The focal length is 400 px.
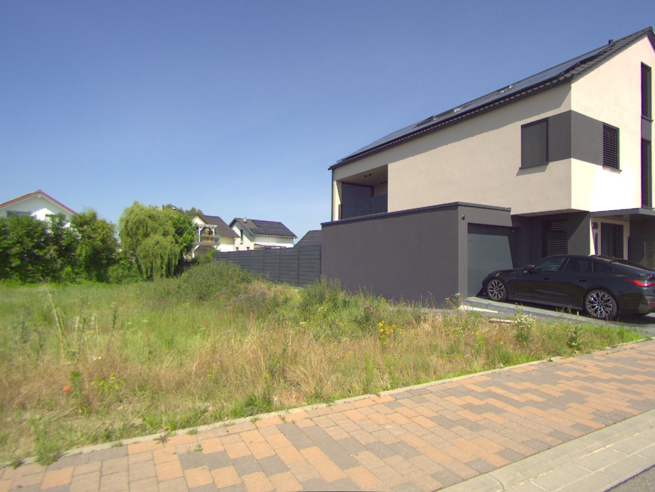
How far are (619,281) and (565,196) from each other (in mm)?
3676

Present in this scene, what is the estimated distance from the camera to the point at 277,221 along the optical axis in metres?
76.3

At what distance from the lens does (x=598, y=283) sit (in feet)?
29.4

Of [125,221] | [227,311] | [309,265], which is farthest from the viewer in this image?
[125,221]

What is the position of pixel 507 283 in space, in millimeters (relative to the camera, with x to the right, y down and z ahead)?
(5071, 1000, 11191)

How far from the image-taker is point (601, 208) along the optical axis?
1252 centimetres

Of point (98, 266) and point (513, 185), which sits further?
point (98, 266)

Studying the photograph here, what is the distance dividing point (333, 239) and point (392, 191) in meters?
3.47

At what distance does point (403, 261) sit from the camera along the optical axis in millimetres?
13973

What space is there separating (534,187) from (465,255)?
9.67 feet

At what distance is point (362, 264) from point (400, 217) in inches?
115

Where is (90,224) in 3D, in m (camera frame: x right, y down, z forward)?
(-19.71, -1.75, 34.11)

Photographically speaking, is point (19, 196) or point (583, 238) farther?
point (19, 196)

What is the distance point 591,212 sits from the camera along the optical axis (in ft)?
39.1

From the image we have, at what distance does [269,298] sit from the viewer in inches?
710

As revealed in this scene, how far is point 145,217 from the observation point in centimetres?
3480

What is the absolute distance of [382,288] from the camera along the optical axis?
48.9 ft

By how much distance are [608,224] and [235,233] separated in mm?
54240

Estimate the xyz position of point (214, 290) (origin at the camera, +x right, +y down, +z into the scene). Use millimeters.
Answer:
(-6074, 2293, 21936)

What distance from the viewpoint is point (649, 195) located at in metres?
14.3

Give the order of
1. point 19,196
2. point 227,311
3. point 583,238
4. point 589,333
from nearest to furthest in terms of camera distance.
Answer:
1. point 589,333
2. point 583,238
3. point 227,311
4. point 19,196

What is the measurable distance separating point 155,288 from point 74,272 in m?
12.5

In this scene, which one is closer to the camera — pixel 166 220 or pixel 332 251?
pixel 332 251
